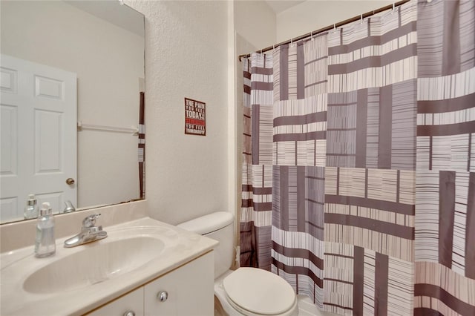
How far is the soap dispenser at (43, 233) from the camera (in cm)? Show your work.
Edge pixels: (45, 202), (45, 257)
Physical span ~ 18.9 cm
Apparent span = 257 - 202 = 55 px
Focal length ~ 210 px
Depth = focal length * physical span / apparent span = 210 * 18.9 / 55 = 72.2 cm
